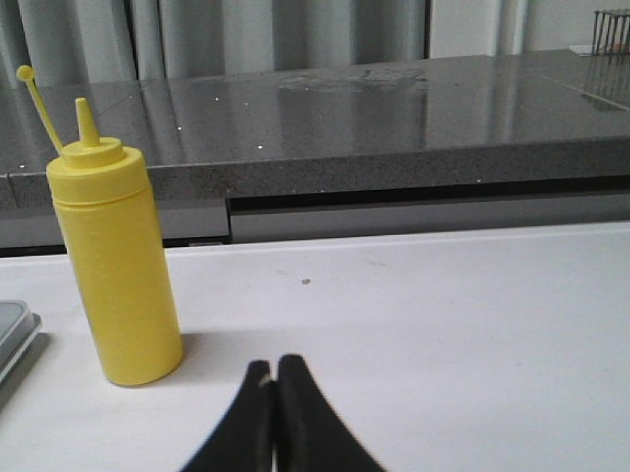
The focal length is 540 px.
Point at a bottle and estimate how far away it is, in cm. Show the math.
Pixel: (97, 178)
Edge pixels: (61, 230), (153, 205)
Apparent size = sqrt((153 - 61)**2 + (230 - 205)**2) = 95 px
Real size ~ 5.9 cm
Depth = focal length * real size / apparent size = 540 * 5.9 / 95 = 33.5 cm
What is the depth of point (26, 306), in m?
0.443
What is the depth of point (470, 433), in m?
0.338
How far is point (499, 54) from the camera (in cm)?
107.5
